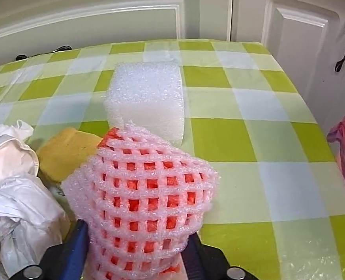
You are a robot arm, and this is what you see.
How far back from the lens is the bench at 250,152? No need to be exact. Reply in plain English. Maybe 21 centimeters.
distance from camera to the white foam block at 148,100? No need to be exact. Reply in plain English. Estimated at 18 centimeters.
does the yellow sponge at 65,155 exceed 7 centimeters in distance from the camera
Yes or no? yes
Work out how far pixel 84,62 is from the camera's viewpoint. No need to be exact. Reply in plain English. It's about 35 centimeters away.
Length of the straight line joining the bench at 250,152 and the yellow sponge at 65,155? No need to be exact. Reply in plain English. Roughly 16 centimeters in a straight line.
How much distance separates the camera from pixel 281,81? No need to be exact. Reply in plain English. About 31 centimeters from the camera.
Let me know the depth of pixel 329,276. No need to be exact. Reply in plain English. Close to 13 centimeters.
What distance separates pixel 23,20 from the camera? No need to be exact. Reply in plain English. 37 centimeters from the camera.
